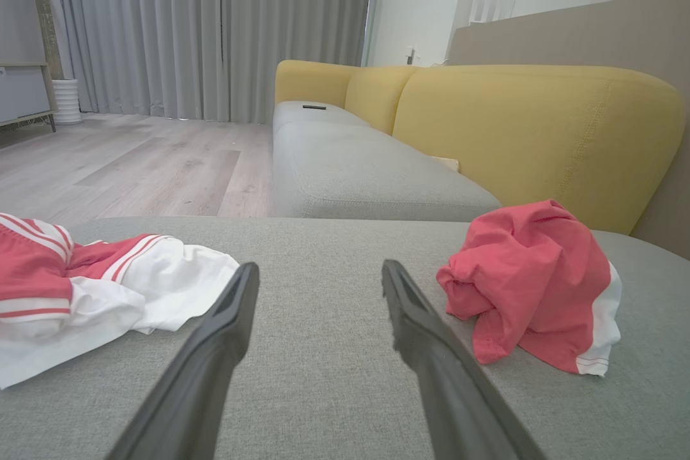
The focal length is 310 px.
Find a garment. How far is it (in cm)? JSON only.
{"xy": [529, 278], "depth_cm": 23.4}
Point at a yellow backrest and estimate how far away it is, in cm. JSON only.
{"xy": [561, 133], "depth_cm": 69.9}
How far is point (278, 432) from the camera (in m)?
0.198
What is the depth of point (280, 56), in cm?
336.1
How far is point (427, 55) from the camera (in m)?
1.980
